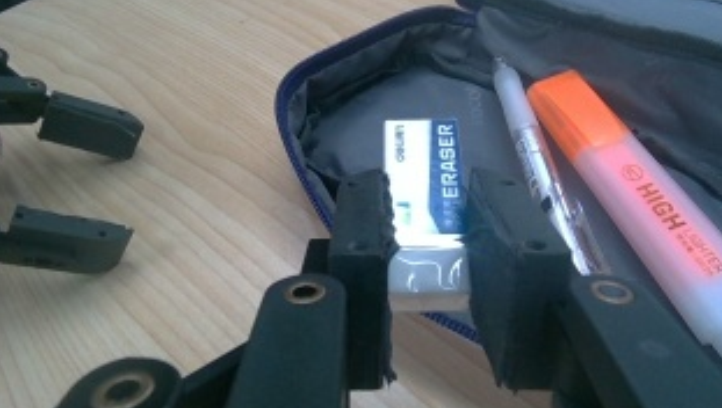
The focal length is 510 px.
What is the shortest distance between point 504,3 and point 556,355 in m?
0.204

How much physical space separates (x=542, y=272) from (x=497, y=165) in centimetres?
14.0

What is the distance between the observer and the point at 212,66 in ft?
0.974

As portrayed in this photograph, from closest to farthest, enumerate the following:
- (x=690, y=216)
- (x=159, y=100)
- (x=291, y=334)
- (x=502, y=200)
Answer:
1. (x=291, y=334)
2. (x=502, y=200)
3. (x=690, y=216)
4. (x=159, y=100)

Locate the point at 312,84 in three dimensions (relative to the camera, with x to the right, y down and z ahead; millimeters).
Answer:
(-20, -51, 213)

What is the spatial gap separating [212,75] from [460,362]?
0.696 feet

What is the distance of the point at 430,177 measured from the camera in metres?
0.102

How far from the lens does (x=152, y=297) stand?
0.660ft

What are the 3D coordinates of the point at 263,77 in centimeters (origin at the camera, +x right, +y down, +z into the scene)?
(-5.4, -7.1, 28.2)

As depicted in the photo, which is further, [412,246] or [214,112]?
[214,112]

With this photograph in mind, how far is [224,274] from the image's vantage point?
20.2 centimetres

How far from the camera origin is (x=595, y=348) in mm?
61

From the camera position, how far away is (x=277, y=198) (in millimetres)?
224

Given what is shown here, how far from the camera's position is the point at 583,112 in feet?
0.626

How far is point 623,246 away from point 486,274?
0.384 ft

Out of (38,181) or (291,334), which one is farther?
(38,181)

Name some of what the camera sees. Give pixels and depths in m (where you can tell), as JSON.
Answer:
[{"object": "white pen", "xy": [530, 149], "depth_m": 0.188}, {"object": "orange highlighter", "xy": [641, 193], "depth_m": 0.168}, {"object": "white eraser", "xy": [428, 168]}, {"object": "case", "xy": [681, 54], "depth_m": 0.188}]

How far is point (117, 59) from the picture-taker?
1.040 feet
